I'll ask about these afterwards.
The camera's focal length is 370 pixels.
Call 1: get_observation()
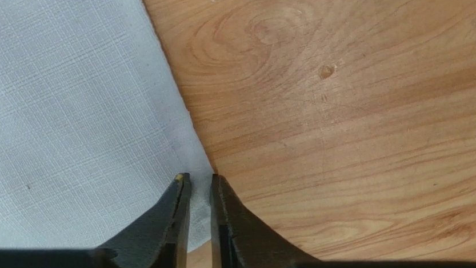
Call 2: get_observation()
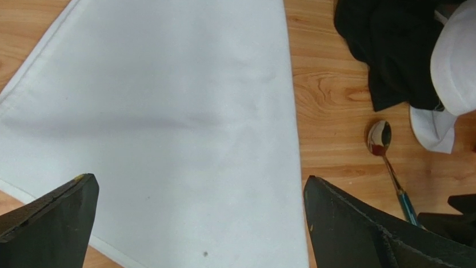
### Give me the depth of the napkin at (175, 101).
37.3 cm.

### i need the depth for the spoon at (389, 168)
49.5 cm.

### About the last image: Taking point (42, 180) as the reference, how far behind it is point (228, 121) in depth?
7.9 cm.

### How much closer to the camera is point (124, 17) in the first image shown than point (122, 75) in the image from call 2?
22.0 cm.

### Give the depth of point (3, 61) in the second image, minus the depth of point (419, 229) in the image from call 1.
13.6 cm.

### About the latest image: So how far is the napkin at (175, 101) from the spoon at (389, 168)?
29.5 cm.

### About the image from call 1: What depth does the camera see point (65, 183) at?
14.5 cm.

